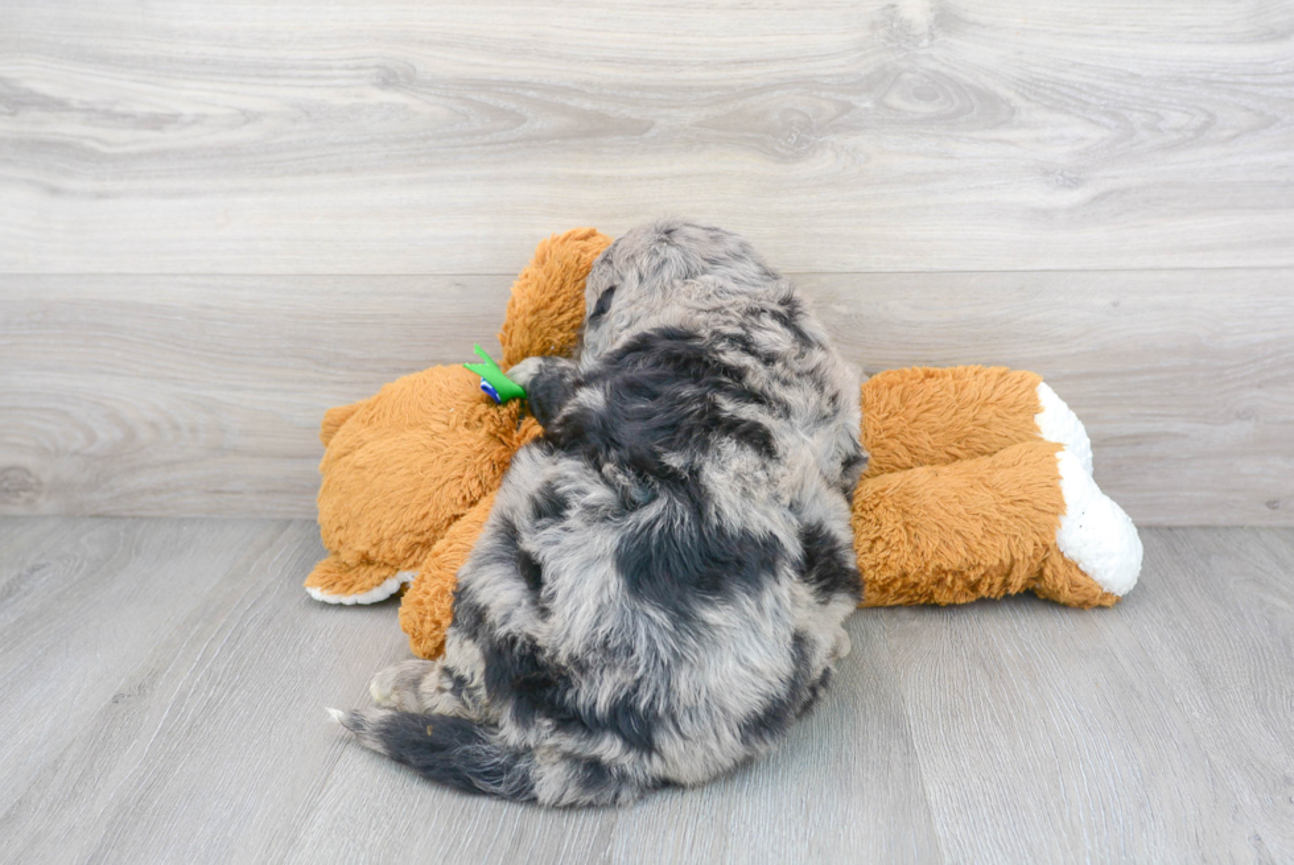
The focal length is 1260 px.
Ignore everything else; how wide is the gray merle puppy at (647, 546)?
approximately 0.184 metres
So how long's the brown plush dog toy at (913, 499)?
approximately 0.476 metres
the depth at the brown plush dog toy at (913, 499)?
approximately 0.751 metres
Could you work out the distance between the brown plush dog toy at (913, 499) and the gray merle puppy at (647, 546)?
approximately 0.218 metres
